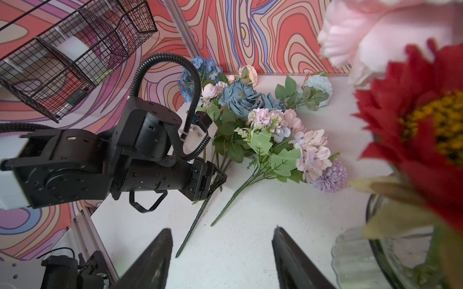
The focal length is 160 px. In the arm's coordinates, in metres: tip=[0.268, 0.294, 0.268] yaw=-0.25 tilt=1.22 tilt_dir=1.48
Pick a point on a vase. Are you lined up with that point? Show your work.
Vase: at (386, 263)
Where the gripper would land, going straight down: (278, 274)
Gap right in the picture ≈ 0.084 m
Gap up in the picture ≈ -0.011 m (measured parallel to the ground, though from here the point appears above the landing spot)
Picture right, in the arm's axes = (cos(yaw), sin(yaw)) = (cos(-0.25), sin(-0.25)) = (0.969, -0.247)
Picture up, in the arm's axes = (-sin(yaw), cos(yaw)) = (0.247, 0.969)
Move = gap right · picture right + gap up · picture up = 0.084 · (0.969, -0.247) + (-0.011) · (0.247, 0.969) = (0.079, -0.031) m
Goal = tip + move = (0.268, 0.294) + (0.079, -0.031) = (0.347, 0.263) m
Length of the move = √(0.079² + (-0.031)²) = 0.085 m
Lined up (within 0.02 m)? 0.085 ≥ 0.02, so no
